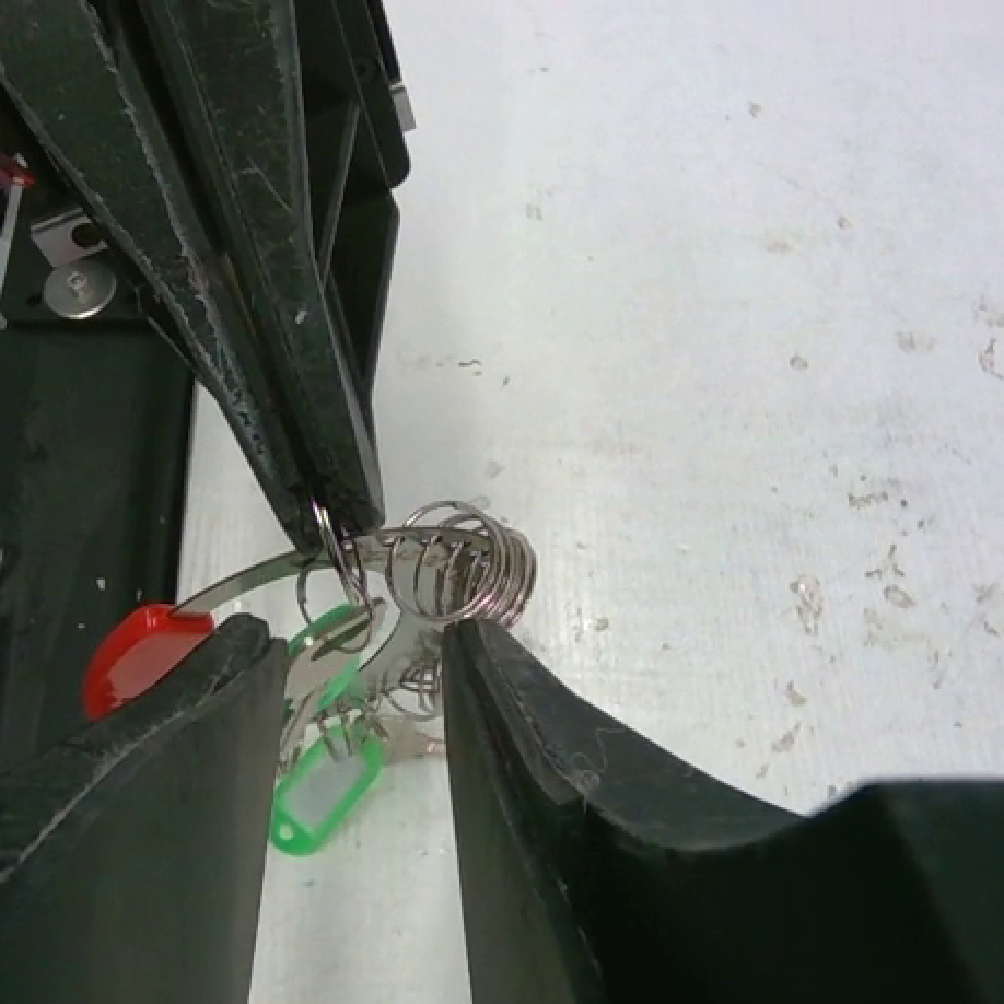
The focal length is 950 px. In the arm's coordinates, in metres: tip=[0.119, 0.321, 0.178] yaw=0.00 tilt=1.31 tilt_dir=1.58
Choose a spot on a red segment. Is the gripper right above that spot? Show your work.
Red segment: at (156, 635)
Spot straight below the gripper: (385, 809)
Error right in the picture ≈ -0.039 m
Error up in the picture ≈ 0.009 m
Picture right, in the arm's axes = (cos(yaw), sin(yaw)) = (cos(0.00), sin(0.00)) = (1.000, 0.000)
Picture up, in the arm's axes = (-sin(yaw), cos(yaw)) = (0.000, 1.000)
Move = error right * picture right + error up * picture up = -0.039 * (1.000, 0.000) + 0.009 * (0.000, 1.000) = (-0.039, 0.009) m
Target = tip + move = (0.119, 0.321) + (-0.039, 0.009) = (0.080, 0.330) m
Length of the move = sqrt((-0.039)^2 + 0.009^2) = 0.040 m
Lined up (within 0.02 m)? 0.040 >= 0.02, so no
